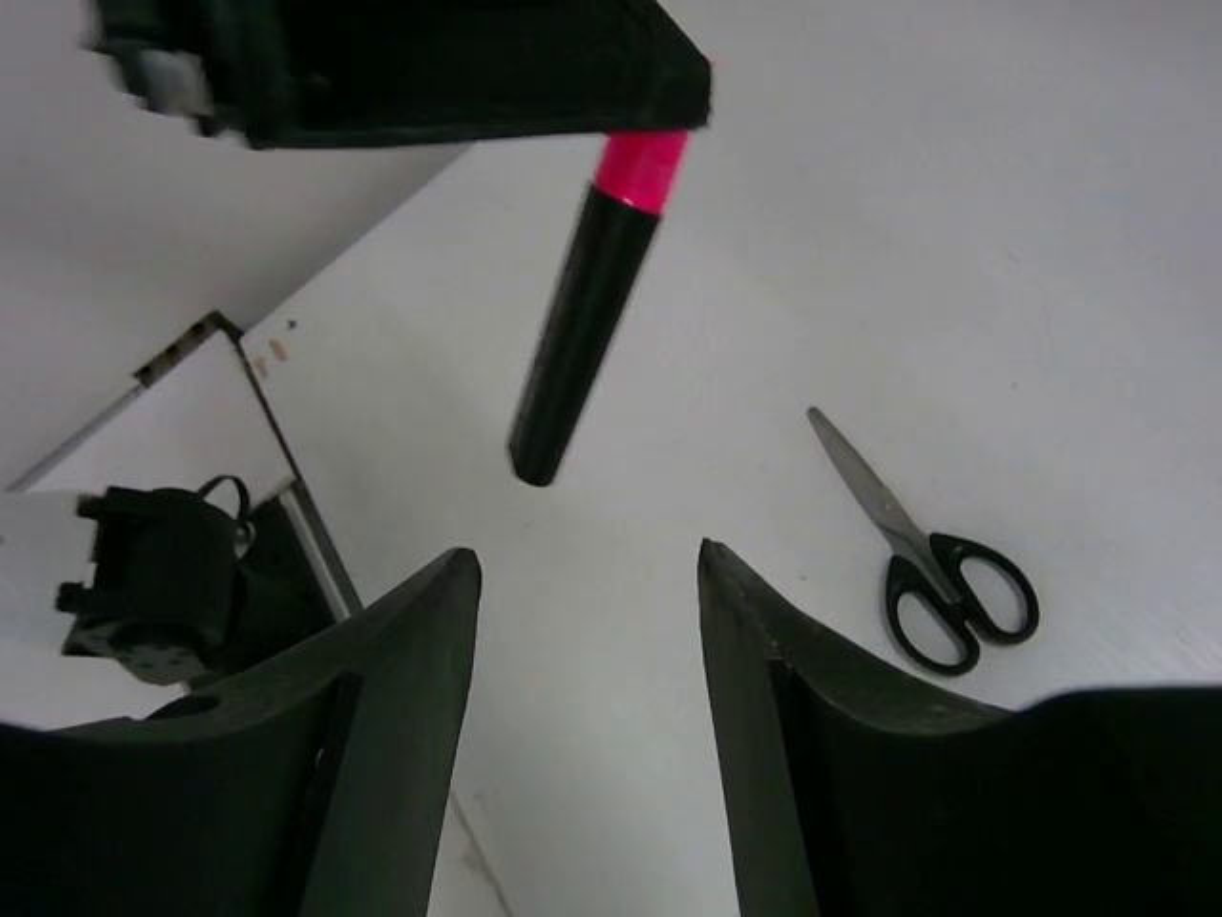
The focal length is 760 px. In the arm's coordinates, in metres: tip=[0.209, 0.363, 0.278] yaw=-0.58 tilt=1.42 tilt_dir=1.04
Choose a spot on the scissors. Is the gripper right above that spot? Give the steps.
Scissors: pixel (927, 564)
Spot straight below the gripper: (784, 761)
Error right in the image ≈ 0.080 m
Error up in the image ≈ 0.082 m
Image right, in the arm's axes = (cos(yaw), sin(yaw)) = (cos(-0.58), sin(-0.58)) = (0.836, -0.548)
Image up, in the arm's axes = (-sin(yaw), cos(yaw)) = (0.548, 0.836)
Move = error right · image right + error up · image up = 0.080 · (0.836, -0.548) + 0.082 · (0.548, 0.836) = (0.112, 0.025) m
Goal = tip + move = (0.209, 0.363) + (0.112, 0.025) = (0.321, 0.388) m
Length of the move = √(0.112² + 0.025²) = 0.115 m
Lined up (within 0.02 m)? 0.115 ≥ 0.02, so no
